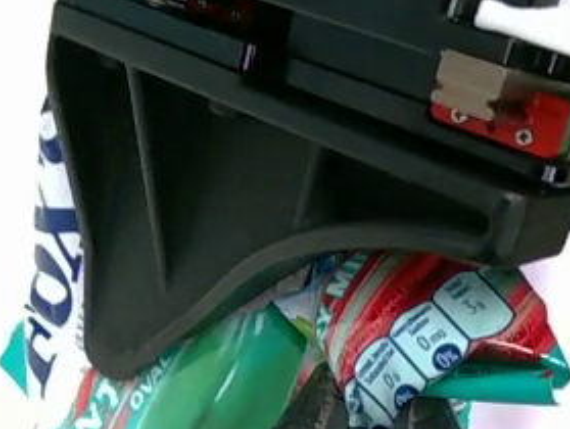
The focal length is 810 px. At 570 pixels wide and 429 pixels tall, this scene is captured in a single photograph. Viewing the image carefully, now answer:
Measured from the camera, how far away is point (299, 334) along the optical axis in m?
0.145

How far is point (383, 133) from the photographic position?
11.3cm

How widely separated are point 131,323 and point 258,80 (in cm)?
6.4

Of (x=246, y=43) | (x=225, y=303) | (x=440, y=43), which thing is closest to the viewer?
(x=440, y=43)

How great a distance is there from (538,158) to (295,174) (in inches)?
1.67

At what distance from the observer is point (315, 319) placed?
5.42 inches

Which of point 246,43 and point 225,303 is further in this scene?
point 225,303

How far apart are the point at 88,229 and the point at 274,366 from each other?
50 mm

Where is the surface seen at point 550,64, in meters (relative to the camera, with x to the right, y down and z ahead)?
(0.035, -0.020, 0.104)

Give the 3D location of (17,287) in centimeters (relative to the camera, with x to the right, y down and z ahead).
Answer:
(-10.6, 3.0, 34.1)

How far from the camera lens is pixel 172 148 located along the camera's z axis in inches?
6.01

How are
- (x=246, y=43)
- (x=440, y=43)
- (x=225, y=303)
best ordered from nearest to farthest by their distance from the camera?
(x=440, y=43)
(x=246, y=43)
(x=225, y=303)

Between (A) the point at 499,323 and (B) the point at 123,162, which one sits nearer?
(A) the point at 499,323

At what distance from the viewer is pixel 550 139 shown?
0.340ft

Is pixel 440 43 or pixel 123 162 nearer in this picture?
pixel 440 43

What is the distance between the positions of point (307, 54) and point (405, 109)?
2.0 centimetres

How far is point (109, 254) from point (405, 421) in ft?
0.275

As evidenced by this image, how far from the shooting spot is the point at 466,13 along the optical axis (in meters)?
0.102

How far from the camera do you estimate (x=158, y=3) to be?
13.9cm

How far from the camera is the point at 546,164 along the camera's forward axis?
0.345 ft

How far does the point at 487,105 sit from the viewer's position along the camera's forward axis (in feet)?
0.337

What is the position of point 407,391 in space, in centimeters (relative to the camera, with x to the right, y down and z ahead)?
(1.8, 2.7, 11.8)

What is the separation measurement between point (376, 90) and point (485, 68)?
0.064ft
